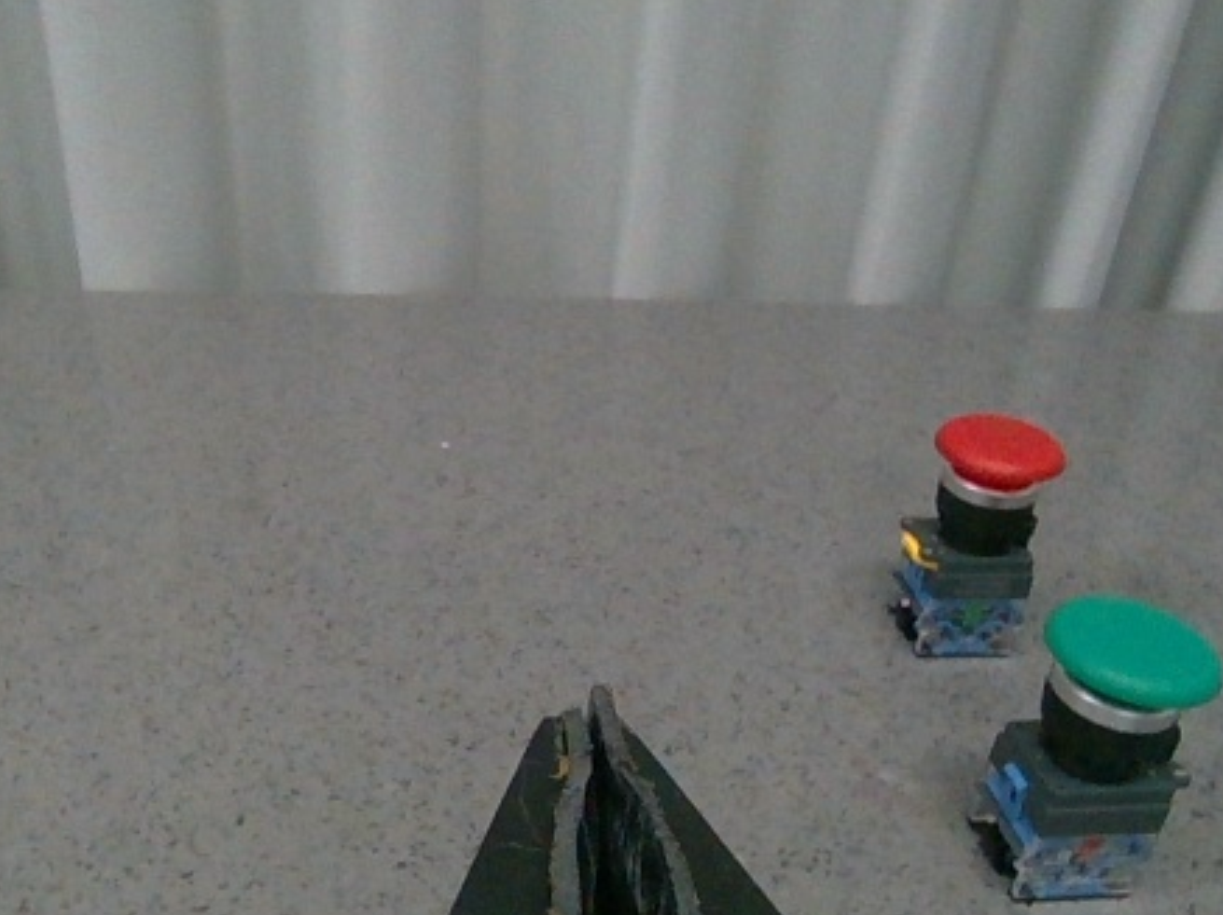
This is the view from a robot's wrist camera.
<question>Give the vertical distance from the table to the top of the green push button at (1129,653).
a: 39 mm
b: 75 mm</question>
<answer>b</answer>
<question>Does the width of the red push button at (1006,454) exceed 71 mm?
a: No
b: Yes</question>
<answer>a</answer>
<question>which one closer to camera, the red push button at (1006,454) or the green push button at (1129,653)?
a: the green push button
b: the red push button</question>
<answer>a</answer>
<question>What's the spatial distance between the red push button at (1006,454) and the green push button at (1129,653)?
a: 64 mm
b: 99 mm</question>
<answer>b</answer>
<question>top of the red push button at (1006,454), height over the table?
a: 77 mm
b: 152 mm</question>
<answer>a</answer>
